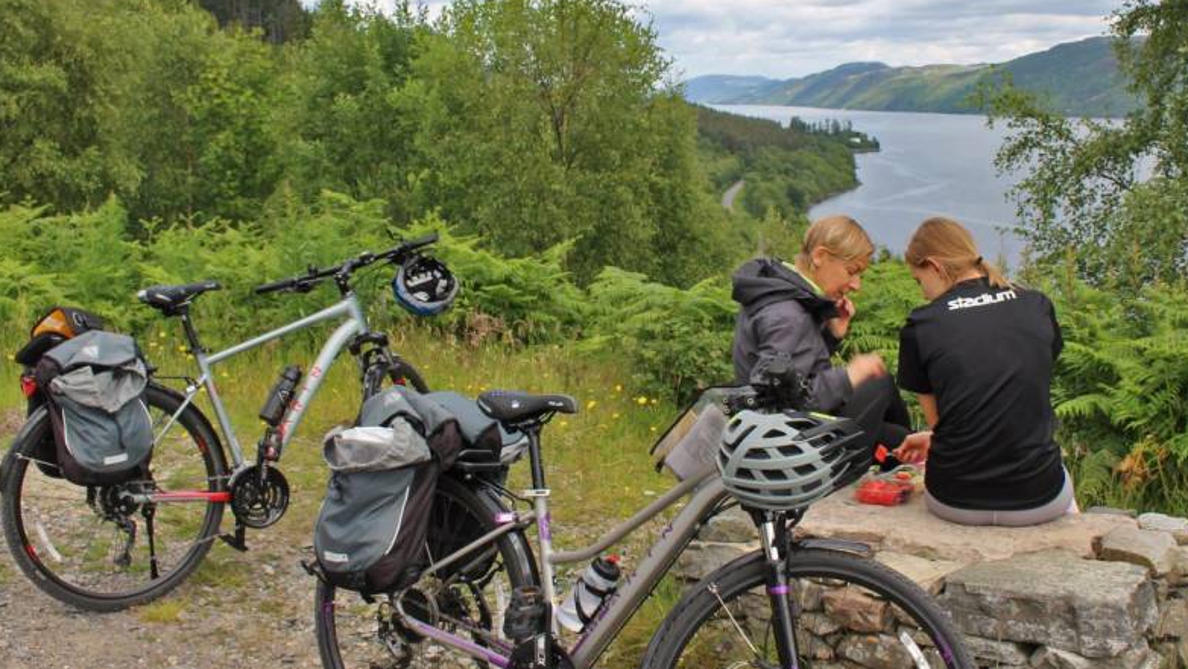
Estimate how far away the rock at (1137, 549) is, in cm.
395.9
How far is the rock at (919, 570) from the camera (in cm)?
385.4
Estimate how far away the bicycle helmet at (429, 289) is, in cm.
477.7
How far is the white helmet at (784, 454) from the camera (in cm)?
264.6
